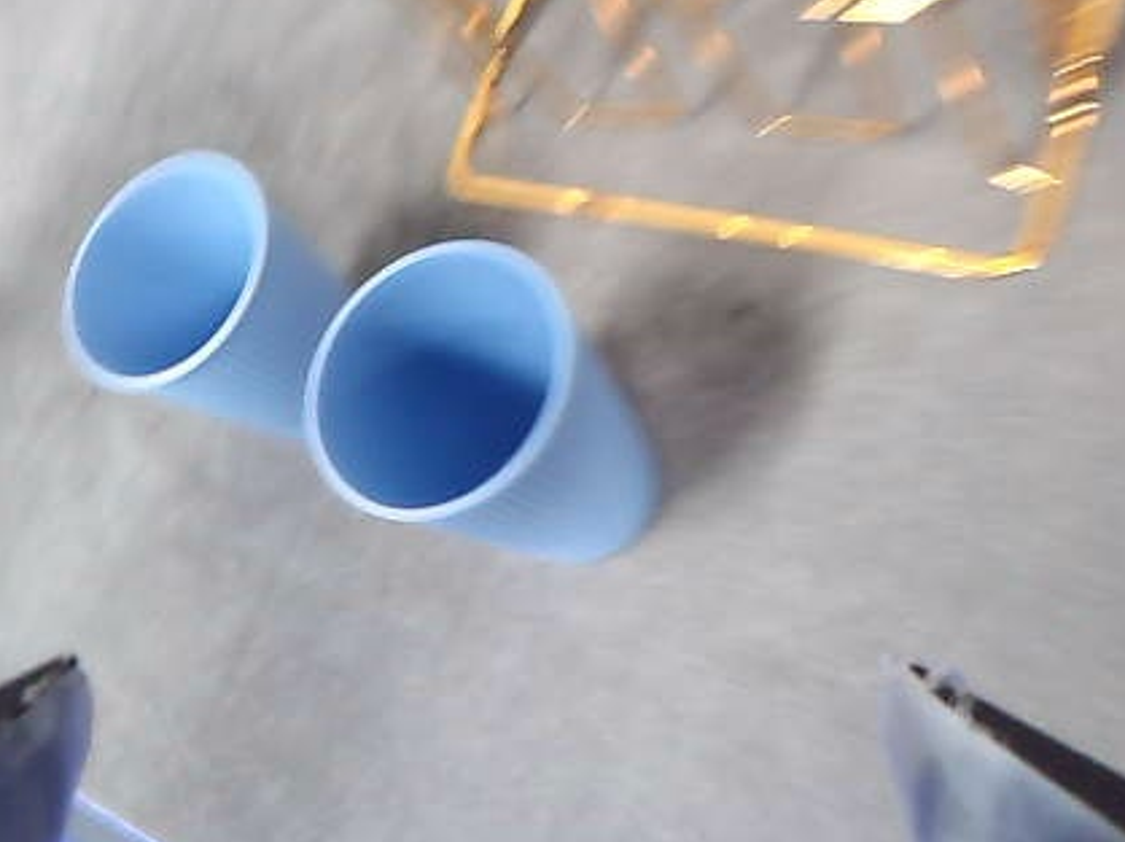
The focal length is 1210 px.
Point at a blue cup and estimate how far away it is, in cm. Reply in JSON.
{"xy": [464, 412], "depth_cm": 41.3}
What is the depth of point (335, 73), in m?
0.542
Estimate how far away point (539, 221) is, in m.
0.467
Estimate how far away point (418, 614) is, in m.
0.437
